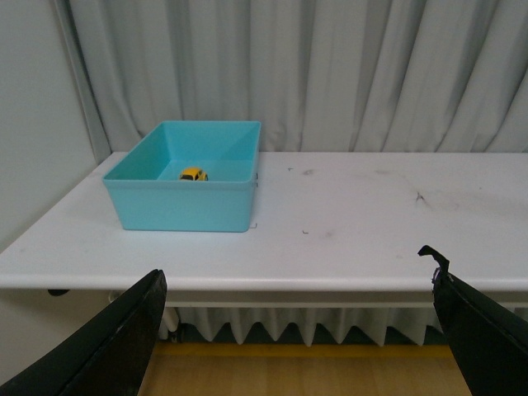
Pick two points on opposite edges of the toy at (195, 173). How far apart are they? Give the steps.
Real size ~ 5.1 cm
Edge pixels: (181, 173), (206, 173)
Size in the image = 206 - 181 = 25 px
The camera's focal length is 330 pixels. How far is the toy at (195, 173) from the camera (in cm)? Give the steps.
Distance from the camera = focal length * real size / size in the image = 330 * 5.1 / 25 = 67.3 cm
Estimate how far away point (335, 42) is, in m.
0.66
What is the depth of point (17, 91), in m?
0.55
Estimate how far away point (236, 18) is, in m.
0.64
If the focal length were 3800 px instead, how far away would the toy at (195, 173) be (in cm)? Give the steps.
Distance from the camera = focal length * real size / size in the image = 3800 * 5.1 / 25 = 775.2 cm
